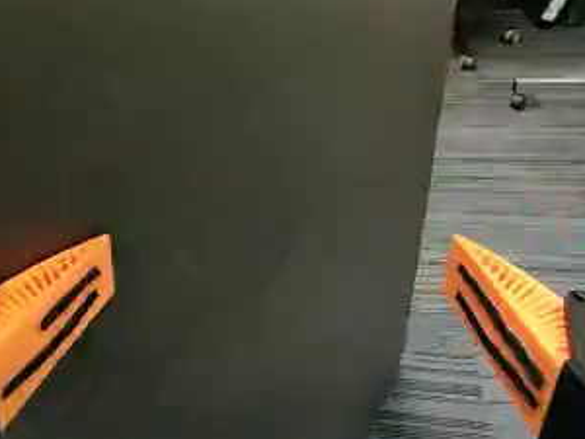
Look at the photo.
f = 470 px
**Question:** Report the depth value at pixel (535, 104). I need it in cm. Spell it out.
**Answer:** one hundred eighty-one centimetres

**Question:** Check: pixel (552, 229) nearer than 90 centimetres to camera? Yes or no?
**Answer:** no

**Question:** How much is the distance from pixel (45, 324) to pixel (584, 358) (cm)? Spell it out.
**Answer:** fifteen centimetres

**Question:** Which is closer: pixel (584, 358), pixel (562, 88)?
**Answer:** pixel (584, 358)

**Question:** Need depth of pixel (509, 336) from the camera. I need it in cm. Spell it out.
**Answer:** fifteen centimetres

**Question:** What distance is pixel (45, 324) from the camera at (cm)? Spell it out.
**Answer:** fifteen centimetres

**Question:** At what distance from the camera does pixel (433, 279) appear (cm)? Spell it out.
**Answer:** one hundred twenty-eight centimetres

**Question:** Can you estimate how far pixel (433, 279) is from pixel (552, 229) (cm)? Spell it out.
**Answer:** forty centimetres

